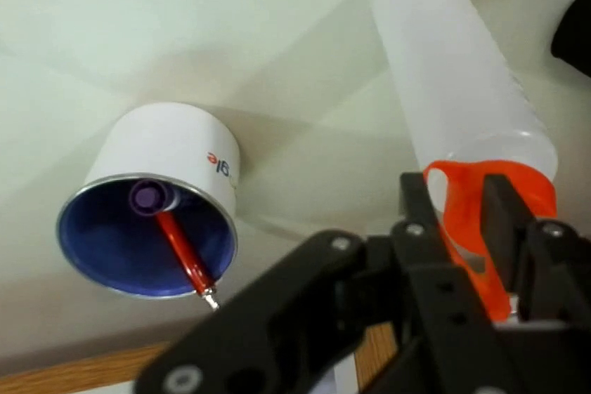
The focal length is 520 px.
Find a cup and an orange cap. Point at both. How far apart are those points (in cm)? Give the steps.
Cup: pixel (169, 149), depth: about 28.5 cm
Orange cap: pixel (466, 173), depth: about 17.4 cm
Offset in the image plane: about 14.1 cm
Depth offset = 28.5 - 17.4 = 11.1 cm
Straight-line distance = sqrt(offset in the image plane^2 + depth offset^2) = sqrt(14.1^2 + 11.1^2) = 17.9 cm
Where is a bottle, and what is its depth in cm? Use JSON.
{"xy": [476, 126], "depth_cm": 17.8}
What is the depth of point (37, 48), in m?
0.31
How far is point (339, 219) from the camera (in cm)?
40.8
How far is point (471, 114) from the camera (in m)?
0.18
